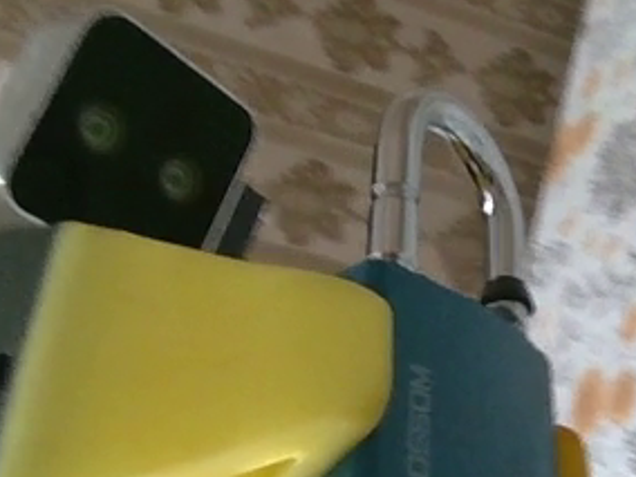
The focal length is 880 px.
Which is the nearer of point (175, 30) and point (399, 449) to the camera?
point (399, 449)

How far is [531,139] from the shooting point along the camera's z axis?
71.8cm

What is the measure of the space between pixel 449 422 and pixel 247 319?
2.4 centimetres

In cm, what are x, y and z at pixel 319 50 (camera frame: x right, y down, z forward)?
(0.3, -14.6, 70.4)

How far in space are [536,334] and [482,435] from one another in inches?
19.04

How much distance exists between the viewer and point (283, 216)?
0.683 meters

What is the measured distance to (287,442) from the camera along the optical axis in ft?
0.272

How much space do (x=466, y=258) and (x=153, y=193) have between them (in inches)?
21.39

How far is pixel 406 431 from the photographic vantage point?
87mm

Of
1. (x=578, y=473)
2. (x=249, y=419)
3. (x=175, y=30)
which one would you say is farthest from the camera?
(x=175, y=30)

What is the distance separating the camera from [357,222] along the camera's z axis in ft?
2.261

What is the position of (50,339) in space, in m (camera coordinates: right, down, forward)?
(-0.026, 0.010, 0.092)

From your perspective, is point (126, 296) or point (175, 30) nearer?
point (126, 296)

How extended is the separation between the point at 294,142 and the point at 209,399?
2.010 feet

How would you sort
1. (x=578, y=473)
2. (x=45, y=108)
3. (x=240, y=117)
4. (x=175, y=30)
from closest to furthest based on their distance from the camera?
(x=578, y=473), (x=45, y=108), (x=240, y=117), (x=175, y=30)

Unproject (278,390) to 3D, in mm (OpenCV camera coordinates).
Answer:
(-4, 15, 85)

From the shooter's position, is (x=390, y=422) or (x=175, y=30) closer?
(x=390, y=422)

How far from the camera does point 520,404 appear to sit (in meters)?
0.101

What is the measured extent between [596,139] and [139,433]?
51.4 centimetres

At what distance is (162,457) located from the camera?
83mm

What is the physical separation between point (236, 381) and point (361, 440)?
13 millimetres

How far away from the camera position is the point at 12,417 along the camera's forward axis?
0.290 ft

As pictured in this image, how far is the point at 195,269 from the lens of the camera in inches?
3.72
